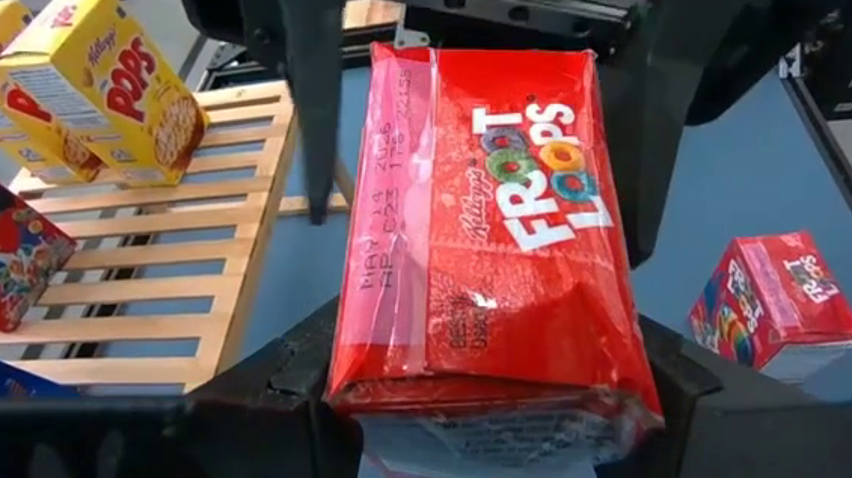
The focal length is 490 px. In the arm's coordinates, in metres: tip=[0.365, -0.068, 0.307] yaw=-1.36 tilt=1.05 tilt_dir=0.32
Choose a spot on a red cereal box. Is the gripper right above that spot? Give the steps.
Red cereal box: at (3, 251)
Where the gripper would land: (467, 296)
Gap right in the picture ≈ -0.299 m
Gap up in the picture ≈ 0.120 m
Picture right, in the arm's axes = (cos(yaw), sin(yaw)) = (cos(-1.36), sin(-1.36)) = (0.209, -0.978)
Picture up, in the arm's axes = (-sin(yaw), cos(yaw)) = (0.978, 0.209)
Move = gap right × picture right + gap up × picture up = -0.299 × (0.209, -0.978) + 0.120 × (0.978, 0.209) = (0.055, 0.318) m
New position = tip + move = (0.365, -0.068) + (0.055, 0.318) = (0.420, 0.250) m
Distance to move = √(0.055² + 0.318²) = 0.323 m
Lined up (within 0.02 m)? 0.323 ≥ 0.02, so no
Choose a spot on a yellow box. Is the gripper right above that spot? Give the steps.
Yellow box: at (83, 61)
Where the gripper would land: (467, 296)
Gap right in the picture ≈ -0.226 m
Gap up in the picture ≈ 0.202 m
Picture right, in the arm's axes = (cos(yaw), sin(yaw)) = (cos(-1.36), sin(-1.36)) = (0.209, -0.978)
Picture up, in the arm's axes = (-sin(yaw), cos(yaw)) = (0.978, 0.209)
Move = gap right × picture right + gap up × picture up = -0.226 × (0.209, -0.978) + 0.202 × (0.978, 0.209) = (0.150, 0.263) m
New position = tip + move = (0.365, -0.068) + (0.150, 0.263) = (0.515, 0.195) m
Distance to move = √(0.150² + 0.263²) = 0.303 m
Lined up (within 0.02 m)? 0.303 ≥ 0.02, so no
